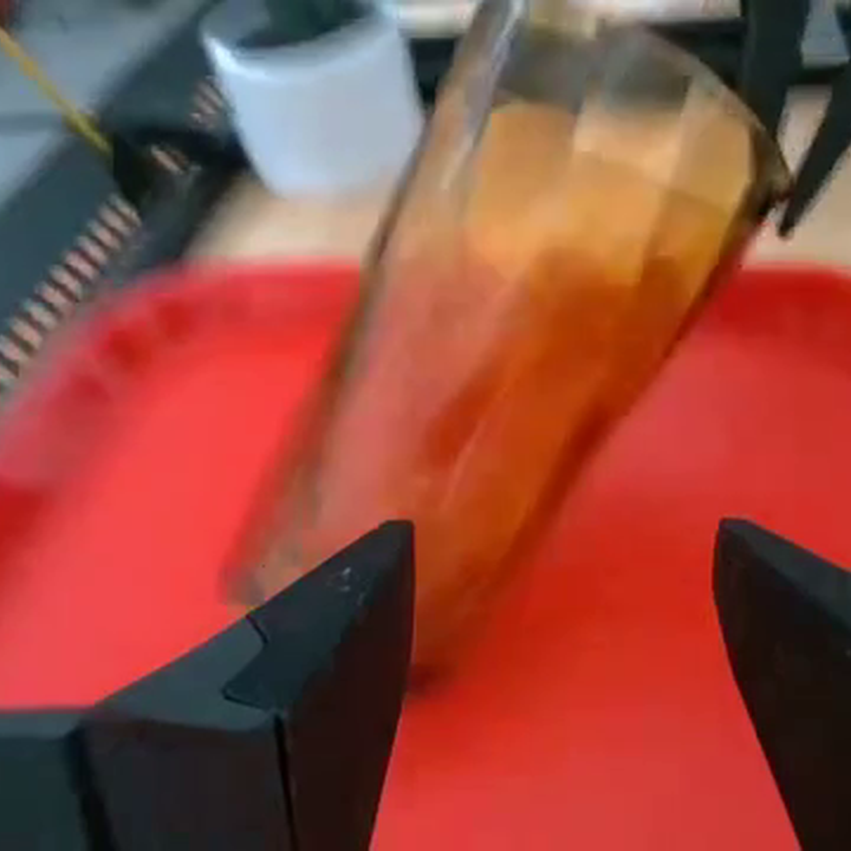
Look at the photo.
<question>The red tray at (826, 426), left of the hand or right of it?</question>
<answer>Pretty sure it's right.</answer>
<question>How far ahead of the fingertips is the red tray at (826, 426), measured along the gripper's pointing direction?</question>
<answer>Roughly 0.156 metres.</answer>
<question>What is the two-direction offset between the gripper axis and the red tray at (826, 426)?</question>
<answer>It's 0.104 metres right and 0.034 metres down.</answer>
